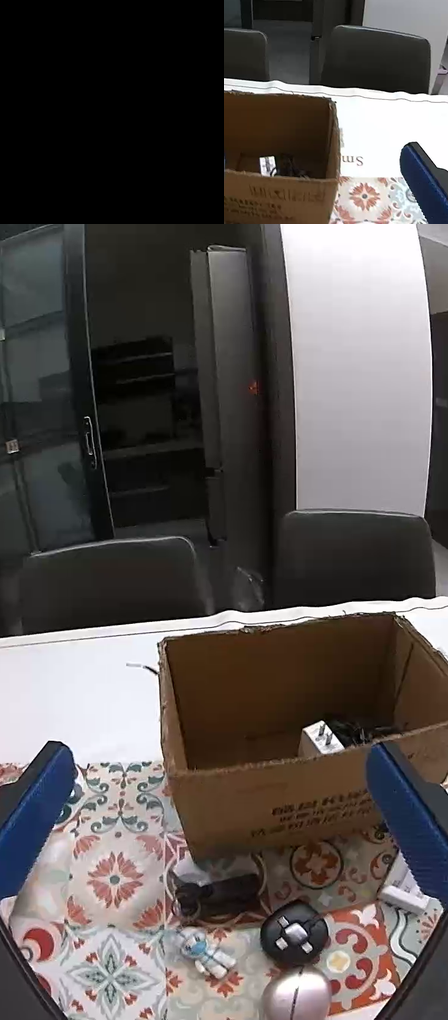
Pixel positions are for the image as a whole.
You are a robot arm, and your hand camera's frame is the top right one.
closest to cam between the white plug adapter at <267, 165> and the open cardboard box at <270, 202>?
open cardboard box

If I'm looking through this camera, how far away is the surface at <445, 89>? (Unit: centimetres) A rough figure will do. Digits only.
217

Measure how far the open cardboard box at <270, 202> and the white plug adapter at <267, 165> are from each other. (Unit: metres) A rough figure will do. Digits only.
0.09

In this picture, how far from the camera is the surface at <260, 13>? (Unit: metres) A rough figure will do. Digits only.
3.04

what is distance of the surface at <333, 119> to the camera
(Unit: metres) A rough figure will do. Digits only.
0.31

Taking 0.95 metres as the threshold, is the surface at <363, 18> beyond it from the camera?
yes

